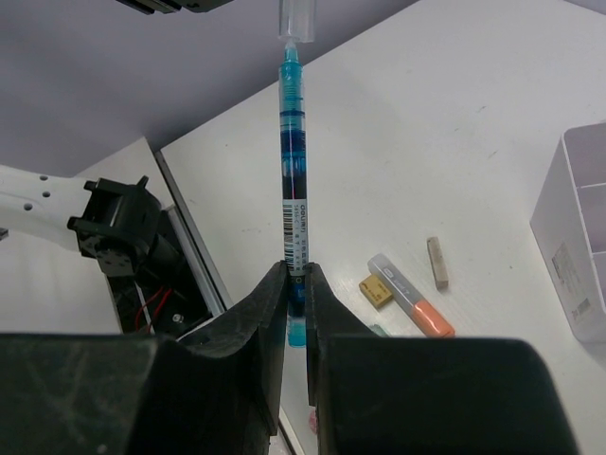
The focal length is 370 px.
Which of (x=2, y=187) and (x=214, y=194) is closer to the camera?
(x=2, y=187)

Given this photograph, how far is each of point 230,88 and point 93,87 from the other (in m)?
0.23

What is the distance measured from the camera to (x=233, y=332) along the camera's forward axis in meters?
0.08

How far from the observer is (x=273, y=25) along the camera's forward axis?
0.65 m

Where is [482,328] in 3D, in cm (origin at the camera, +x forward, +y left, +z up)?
(36.8, -17.1, -10.3)

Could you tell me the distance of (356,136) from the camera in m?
0.55

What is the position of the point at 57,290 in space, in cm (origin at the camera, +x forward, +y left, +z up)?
(53.5, 36.9, -9.5)

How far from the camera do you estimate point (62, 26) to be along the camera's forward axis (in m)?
0.51

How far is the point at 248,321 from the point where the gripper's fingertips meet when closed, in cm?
6.3

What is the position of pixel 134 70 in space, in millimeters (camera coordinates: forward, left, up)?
(591, 283, 247)

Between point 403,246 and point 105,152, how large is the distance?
548 millimetres

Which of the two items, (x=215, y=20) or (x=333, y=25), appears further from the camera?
(x=333, y=25)

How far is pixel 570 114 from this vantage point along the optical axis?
48.2 centimetres

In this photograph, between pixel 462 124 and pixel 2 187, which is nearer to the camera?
pixel 2 187

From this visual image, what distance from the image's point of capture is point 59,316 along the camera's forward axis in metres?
0.51

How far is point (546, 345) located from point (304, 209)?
32.6 centimetres

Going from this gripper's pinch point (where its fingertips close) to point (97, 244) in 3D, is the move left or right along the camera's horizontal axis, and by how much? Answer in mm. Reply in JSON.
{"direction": "left", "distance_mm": 212}

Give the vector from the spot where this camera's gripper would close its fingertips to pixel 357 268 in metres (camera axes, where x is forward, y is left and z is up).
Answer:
(0.288, -0.060, -0.032)

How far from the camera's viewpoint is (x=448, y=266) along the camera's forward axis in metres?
0.41

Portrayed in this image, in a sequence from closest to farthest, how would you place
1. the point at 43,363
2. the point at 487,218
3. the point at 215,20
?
the point at 43,363 → the point at 487,218 → the point at 215,20

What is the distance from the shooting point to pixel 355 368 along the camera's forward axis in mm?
32

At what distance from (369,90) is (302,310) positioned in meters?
0.57

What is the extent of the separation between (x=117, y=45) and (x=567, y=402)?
2.325 ft

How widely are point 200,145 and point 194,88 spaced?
0.11 m

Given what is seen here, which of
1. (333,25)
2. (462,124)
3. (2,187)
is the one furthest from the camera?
(333,25)

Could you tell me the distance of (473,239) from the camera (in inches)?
16.60

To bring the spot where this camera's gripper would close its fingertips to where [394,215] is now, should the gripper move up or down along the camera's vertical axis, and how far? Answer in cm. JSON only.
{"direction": "up", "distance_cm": 3.1}
